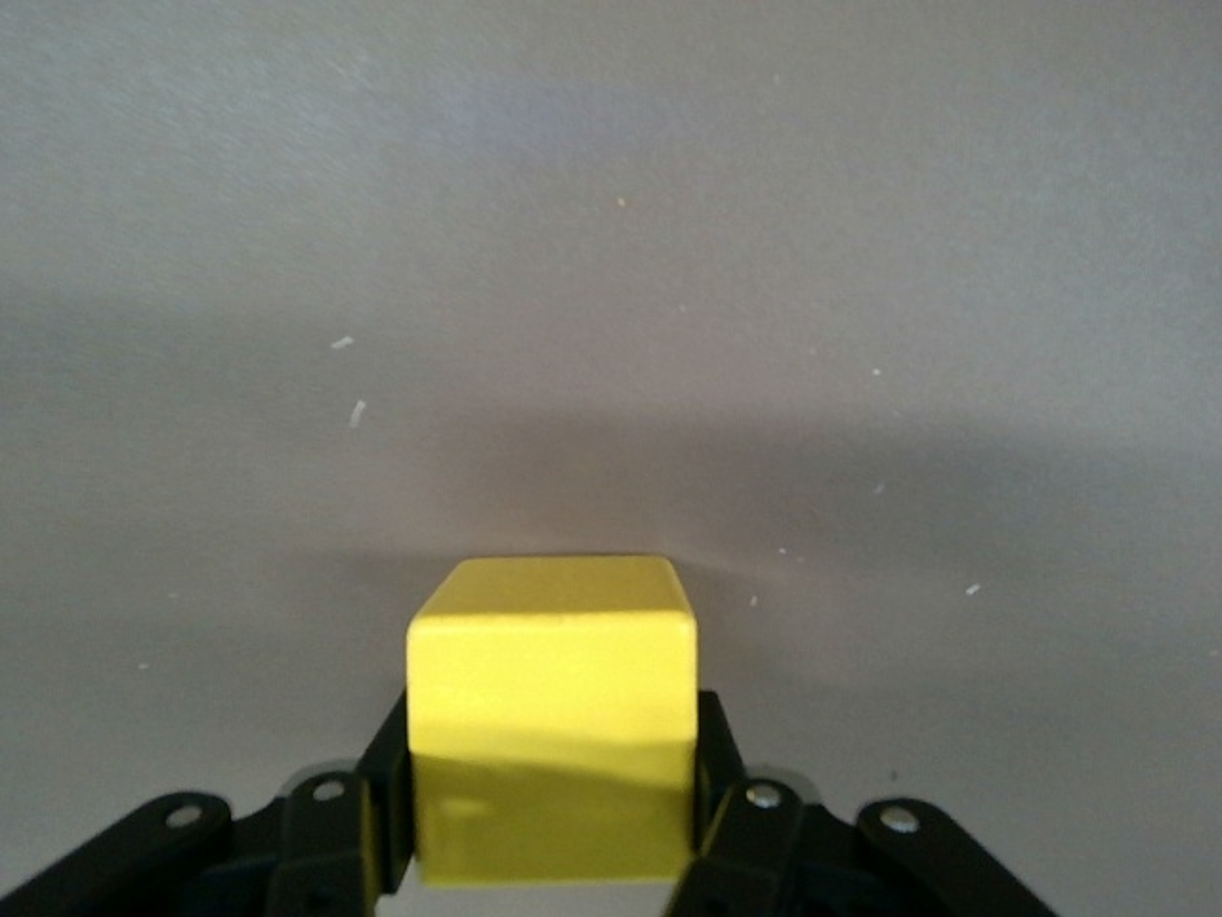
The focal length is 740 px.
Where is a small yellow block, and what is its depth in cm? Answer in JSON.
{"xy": [548, 663], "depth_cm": 13.1}
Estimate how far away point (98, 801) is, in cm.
18.7
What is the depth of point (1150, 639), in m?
0.181
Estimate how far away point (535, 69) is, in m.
0.150
